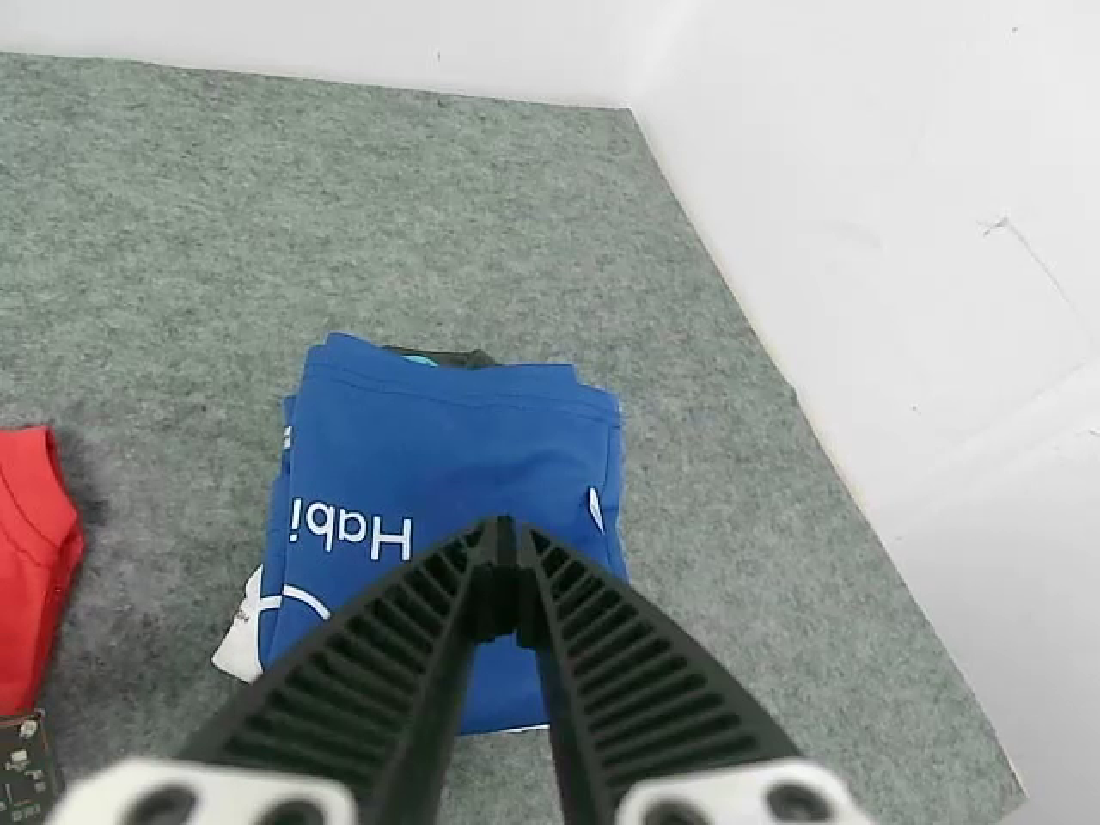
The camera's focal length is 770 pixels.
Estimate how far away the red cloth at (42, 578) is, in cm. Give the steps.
True size ~ 10.3 cm
Edge pixels: (42, 427), (42, 676)
Size in the image = 676 - 427 = 249 px
Depth = focal length * true size / size in the image = 770 * 10.3 / 249 = 31.9 cm
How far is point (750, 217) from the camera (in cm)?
59.9
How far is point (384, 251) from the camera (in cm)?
48.9
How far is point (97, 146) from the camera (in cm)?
44.1
